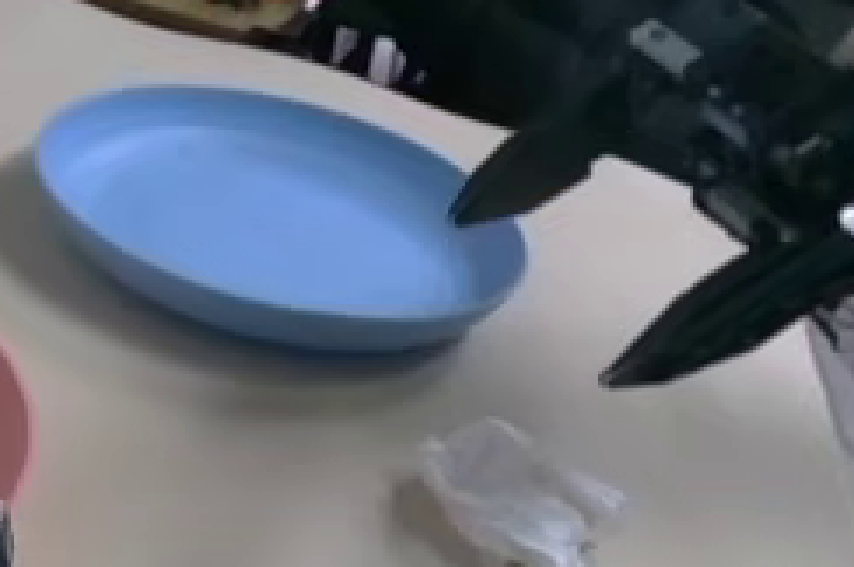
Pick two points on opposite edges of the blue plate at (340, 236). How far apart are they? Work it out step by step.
Actual size ~ 18.5 cm
Opposite edges: (37, 160), (519, 281)
Size in pixels = sqrt((519 - 37)**2 + (281 - 160)**2) = 497 px
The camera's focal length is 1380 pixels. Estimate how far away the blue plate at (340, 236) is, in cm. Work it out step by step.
Distance = focal length * actual size / size in pixels = 1380 * 18.5 / 497 = 51.4 cm
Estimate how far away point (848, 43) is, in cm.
36.1
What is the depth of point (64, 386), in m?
0.418
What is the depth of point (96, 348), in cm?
44.1
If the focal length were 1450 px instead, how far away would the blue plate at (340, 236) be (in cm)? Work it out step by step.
Distance = focal length * actual size / size in pixels = 1450 * 18.5 / 497 = 54.0 cm
